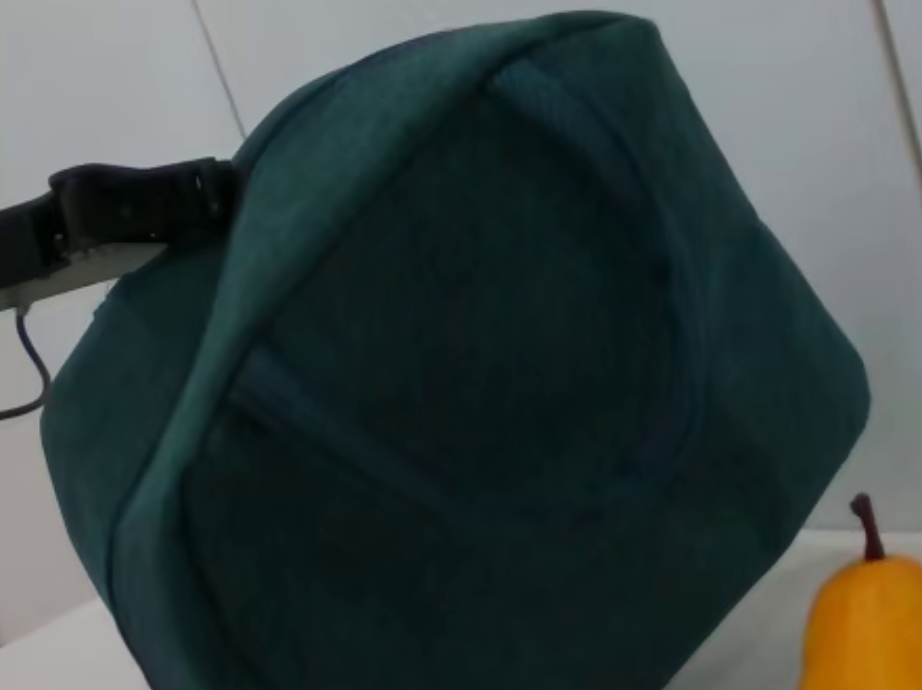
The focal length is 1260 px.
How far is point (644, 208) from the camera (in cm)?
32.7
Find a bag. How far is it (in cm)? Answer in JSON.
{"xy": [486, 442], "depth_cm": 34.0}
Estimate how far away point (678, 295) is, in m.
0.338
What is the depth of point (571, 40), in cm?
31.9
